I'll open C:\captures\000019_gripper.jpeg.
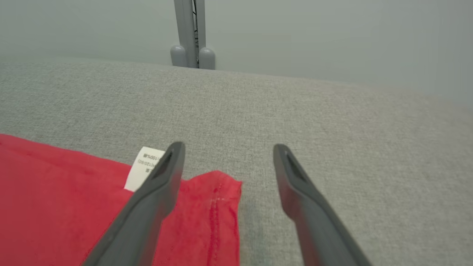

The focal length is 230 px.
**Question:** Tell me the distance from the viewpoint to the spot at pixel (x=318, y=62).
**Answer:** 529 mm

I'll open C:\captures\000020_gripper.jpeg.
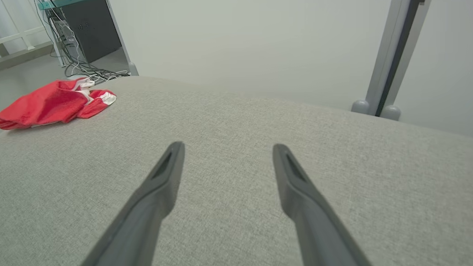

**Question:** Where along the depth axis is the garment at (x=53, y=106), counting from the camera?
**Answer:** 371 mm

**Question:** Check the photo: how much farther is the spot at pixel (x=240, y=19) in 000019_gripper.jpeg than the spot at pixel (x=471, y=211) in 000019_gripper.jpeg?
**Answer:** 316 mm

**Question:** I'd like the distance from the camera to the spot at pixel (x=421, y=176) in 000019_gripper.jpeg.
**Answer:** 181 mm

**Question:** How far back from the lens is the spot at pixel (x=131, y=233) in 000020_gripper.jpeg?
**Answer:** 61 mm

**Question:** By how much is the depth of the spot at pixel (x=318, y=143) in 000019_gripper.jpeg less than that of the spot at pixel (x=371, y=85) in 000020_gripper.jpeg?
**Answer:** 364 mm

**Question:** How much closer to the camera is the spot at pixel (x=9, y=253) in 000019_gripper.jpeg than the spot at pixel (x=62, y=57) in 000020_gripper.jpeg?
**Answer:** 1871 mm

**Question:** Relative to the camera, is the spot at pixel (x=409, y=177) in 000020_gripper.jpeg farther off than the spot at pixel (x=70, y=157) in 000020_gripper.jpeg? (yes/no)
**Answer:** No

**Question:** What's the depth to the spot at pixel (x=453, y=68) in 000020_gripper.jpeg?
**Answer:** 454 mm

